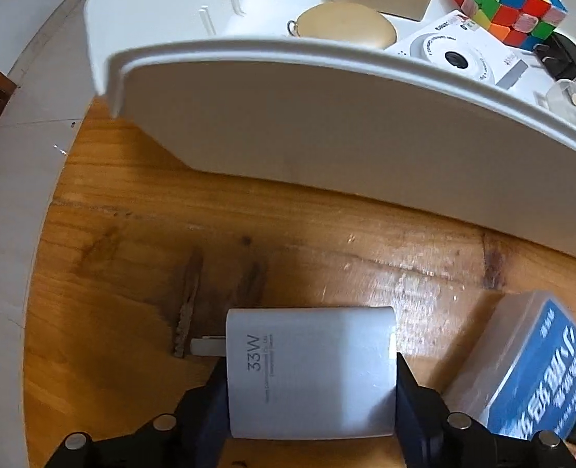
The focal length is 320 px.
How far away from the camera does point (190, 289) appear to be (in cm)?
12.6

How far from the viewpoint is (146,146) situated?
14.4cm

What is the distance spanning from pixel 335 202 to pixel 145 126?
0.261 feet

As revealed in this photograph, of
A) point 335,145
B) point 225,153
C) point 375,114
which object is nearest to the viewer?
point 375,114

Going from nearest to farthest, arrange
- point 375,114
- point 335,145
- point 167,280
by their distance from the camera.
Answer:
point 375,114 < point 335,145 < point 167,280

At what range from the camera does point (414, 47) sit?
124 millimetres

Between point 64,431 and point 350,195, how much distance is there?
7.35 inches

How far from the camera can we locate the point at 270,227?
13.0 cm

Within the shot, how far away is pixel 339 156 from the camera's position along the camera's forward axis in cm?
9.3

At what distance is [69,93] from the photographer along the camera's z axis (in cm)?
97.9

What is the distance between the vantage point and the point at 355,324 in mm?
83

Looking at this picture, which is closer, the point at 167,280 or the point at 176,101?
the point at 176,101

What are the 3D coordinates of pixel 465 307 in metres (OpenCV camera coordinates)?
(0.076, 0.030, 0.118)

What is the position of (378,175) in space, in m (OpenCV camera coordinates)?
(0.029, -0.020, 0.100)

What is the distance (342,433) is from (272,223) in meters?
0.084

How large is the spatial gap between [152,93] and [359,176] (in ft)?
0.230

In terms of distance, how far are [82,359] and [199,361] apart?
64 mm

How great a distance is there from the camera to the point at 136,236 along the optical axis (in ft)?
0.436

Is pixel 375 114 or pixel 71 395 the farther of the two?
pixel 71 395

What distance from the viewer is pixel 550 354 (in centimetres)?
8.1

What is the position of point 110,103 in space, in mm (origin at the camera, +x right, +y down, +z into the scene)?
(-49, -38, 74)

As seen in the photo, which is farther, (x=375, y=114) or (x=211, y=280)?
(x=211, y=280)

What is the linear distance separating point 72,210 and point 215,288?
0.092 metres
